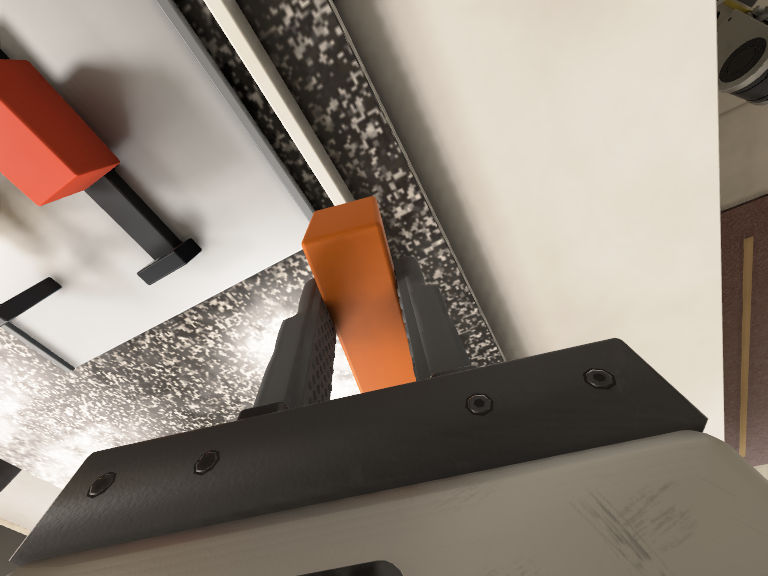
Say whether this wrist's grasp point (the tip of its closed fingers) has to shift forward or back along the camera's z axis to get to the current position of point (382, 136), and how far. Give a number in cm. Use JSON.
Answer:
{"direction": "forward", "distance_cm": 12.5}

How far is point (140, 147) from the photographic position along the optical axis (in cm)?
28.0

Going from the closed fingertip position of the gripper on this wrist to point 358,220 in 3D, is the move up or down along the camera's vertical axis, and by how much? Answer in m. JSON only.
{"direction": "up", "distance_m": 0.024}

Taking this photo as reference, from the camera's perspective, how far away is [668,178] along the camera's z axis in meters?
0.319

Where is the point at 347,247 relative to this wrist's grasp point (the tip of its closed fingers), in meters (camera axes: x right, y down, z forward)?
(-0.004, -0.014, -0.033)

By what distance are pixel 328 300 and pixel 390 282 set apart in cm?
2.5

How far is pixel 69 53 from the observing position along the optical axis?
246 millimetres

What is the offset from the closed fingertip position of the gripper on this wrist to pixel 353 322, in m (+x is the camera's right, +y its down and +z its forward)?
(-0.004, 0.015, -0.016)

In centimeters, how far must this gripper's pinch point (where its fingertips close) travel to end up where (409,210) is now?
17.8

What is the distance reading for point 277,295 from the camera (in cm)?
37.1

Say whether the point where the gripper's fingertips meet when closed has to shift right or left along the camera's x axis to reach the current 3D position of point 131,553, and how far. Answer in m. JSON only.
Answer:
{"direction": "left", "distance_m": 0.028}

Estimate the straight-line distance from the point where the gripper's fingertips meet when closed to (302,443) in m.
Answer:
0.098

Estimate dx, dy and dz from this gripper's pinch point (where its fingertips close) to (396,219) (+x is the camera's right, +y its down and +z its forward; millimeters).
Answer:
(21, -65, 164)

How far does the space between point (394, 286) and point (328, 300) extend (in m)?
0.027

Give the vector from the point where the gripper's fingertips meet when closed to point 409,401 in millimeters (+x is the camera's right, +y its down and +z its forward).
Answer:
(14, 22, -91)

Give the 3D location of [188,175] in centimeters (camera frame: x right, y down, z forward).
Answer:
(-17.2, -9.9, 29.1)

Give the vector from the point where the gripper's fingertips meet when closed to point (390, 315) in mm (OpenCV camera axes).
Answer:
(12, 12, -17)

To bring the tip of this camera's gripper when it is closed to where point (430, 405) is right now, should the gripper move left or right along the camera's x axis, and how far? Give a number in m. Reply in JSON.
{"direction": "right", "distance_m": 0.017}

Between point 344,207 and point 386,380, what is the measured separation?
0.264 ft

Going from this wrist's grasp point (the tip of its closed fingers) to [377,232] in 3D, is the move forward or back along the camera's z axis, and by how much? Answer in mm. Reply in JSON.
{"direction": "back", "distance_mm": 35}
